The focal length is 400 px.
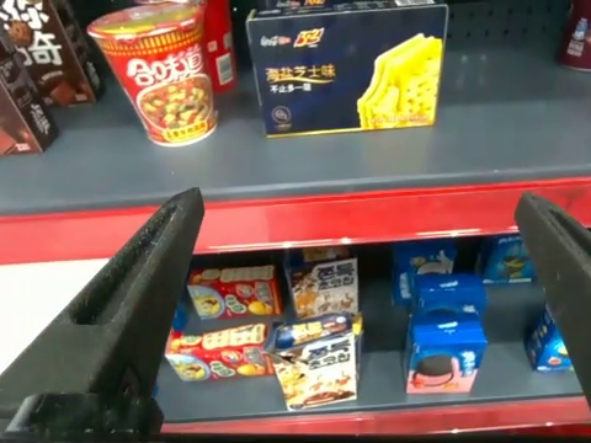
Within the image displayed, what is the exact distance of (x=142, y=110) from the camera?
36.0 centimetres

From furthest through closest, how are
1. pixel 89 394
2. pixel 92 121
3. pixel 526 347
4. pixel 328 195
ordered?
pixel 526 347 → pixel 92 121 → pixel 328 195 → pixel 89 394

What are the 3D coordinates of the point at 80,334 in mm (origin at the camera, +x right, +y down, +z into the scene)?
(-40, 21, 77)

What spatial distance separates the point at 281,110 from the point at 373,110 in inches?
3.25

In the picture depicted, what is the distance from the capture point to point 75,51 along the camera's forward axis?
1.457 feet

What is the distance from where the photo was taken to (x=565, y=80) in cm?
42.3

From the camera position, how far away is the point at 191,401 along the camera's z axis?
0.64 metres

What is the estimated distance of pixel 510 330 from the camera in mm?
657

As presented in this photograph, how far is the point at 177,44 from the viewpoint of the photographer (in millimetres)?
327

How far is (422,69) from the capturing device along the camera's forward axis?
1.103 ft

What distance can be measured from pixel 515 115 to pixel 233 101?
28.9cm

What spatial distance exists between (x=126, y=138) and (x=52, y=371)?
14.63 inches

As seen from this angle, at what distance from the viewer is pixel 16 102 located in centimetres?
37.0

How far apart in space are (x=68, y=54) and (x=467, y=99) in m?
0.42

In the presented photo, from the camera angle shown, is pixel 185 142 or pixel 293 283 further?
pixel 293 283

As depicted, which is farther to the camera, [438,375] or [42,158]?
[438,375]

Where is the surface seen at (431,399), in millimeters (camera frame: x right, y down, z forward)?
(205, 269, 589)

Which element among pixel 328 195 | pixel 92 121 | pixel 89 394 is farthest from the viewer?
pixel 92 121

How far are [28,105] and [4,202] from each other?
4.00 inches

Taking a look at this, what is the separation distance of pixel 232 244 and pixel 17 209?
17.2 cm

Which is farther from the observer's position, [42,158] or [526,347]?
[526,347]

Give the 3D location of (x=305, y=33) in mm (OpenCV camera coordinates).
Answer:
(8, -147, 318)

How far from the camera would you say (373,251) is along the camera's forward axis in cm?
80.5
